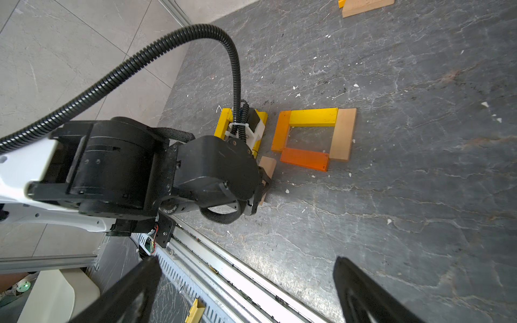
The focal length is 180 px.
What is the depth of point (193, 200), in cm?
16.7
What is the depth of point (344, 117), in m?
0.320
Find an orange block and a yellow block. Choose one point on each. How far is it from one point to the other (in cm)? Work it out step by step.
Orange block: at (309, 159), depth ≈ 33.4 cm
Yellow block: at (316, 117), depth ≈ 35.1 cm
Difference across the image ≈ 8.0 cm
Depth difference = 35.1 − 33.4 = 1.7 cm
Total distance = √(difference across the image² + depth difference²) = √(8.0² + 1.7²) = 8.2 cm
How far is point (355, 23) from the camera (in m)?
0.378
